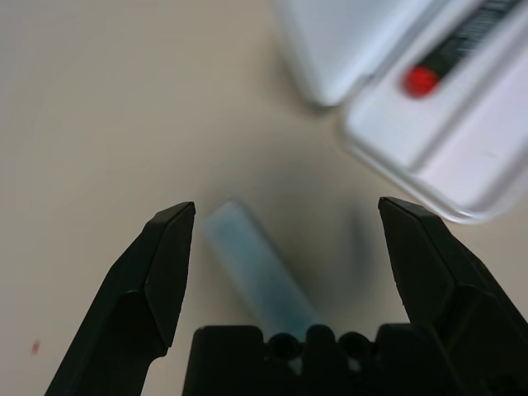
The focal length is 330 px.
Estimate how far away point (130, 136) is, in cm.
20.3
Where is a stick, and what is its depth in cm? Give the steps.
Pixel: (256, 270)
Endpoints: (237, 288), (281, 260)
Apparent size = √((281 − 237)² + (288 − 260)²) = 52 px
Physical size ≈ 2.8 cm
Depth = focal length × physical size / apparent size = 330 × 2.8 / 52 = 17.8 cm
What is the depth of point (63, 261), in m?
0.195
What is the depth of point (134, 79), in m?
0.210
